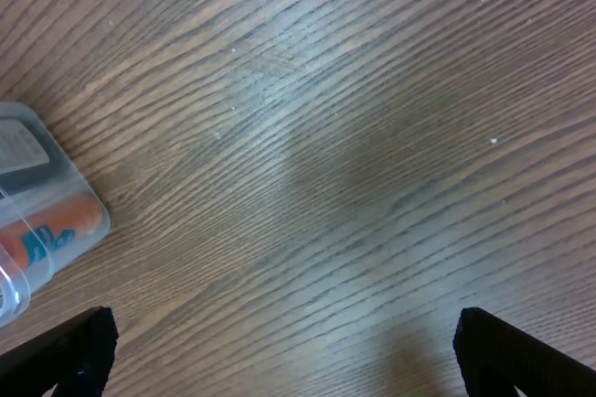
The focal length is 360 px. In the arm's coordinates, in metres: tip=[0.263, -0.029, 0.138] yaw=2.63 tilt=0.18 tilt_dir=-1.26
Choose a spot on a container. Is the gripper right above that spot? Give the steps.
Container: at (20, 216)
Spot straight below the gripper: (311, 182)
Gap right in the image ≈ -0.153 m
Gap up in the image ≈ -0.007 m
Image right, in the arm's axes = (cos(yaw), sin(yaw)) = (cos(2.63), sin(2.63)) = (-0.872, 0.490)
Image up, in the arm's axes = (-sin(yaw), cos(yaw)) = (-0.490, -0.872)
Move = gap right * image right + gap up * image up = -0.153 * (-0.872, 0.490) + (-0.007) * (-0.490, -0.872) = (0.137, -0.069) m
Target = tip + move = (0.263, -0.029) + (0.137, -0.069) = (0.400, -0.098) m
Length of the move = sqrt(0.137^2 + (-0.069)^2) = 0.153 m
Lined up (within 0.02 m)? 0.153 >= 0.02, so no
